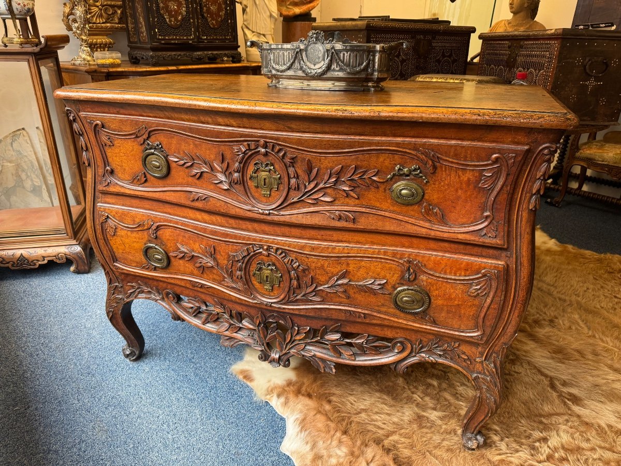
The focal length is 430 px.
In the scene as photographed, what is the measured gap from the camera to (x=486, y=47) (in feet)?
11.1

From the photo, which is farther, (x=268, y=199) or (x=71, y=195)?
(x=71, y=195)

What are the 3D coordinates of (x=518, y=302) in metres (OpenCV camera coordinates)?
(0.51, 0.17, 1.04)

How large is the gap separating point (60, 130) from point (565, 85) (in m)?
3.06

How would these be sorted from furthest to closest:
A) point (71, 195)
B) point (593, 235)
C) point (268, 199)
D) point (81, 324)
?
1. point (593, 235)
2. point (71, 195)
3. point (81, 324)
4. point (268, 199)

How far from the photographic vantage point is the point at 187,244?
1299 mm

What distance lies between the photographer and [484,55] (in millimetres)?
3434

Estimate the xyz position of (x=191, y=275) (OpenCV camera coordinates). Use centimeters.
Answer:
(-38, 13, 135)

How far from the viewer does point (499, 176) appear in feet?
3.10

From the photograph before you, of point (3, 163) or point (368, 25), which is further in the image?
point (368, 25)

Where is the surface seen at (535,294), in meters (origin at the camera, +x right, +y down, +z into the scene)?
(1.14, 0.31, 2.16)

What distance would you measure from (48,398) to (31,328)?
50 cm

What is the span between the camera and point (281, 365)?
57.4 inches

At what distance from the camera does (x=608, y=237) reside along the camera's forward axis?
2.81m

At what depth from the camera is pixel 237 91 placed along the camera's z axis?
1.19 m

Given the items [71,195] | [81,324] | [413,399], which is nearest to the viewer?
[413,399]

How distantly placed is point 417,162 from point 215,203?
56 centimetres

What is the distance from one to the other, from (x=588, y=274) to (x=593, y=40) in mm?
1488

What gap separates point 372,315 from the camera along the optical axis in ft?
3.92

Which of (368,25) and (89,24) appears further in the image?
(368,25)

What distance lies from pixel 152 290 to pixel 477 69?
11.1ft

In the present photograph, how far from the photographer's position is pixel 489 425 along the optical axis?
143 cm

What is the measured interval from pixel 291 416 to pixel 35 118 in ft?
6.23
